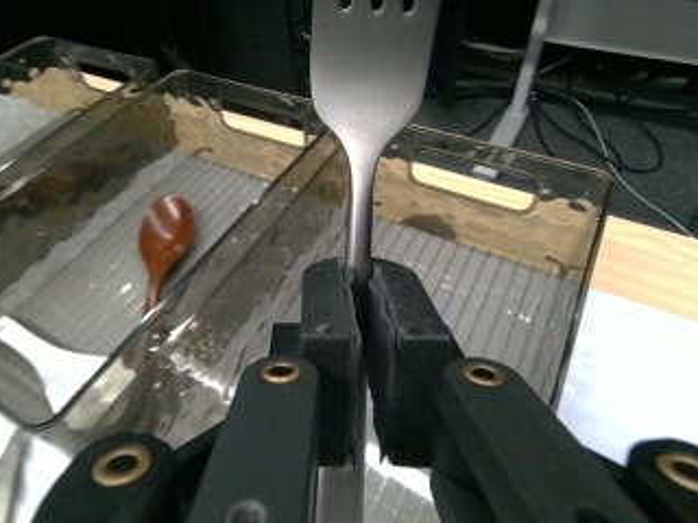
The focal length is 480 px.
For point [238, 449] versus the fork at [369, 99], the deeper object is the fork at [369, 99].
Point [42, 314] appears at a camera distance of 304 mm.
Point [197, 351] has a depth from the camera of 243 mm.
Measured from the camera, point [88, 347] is 287 mm away.
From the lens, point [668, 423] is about 258 mm away.
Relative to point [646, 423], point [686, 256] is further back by 89 mm.
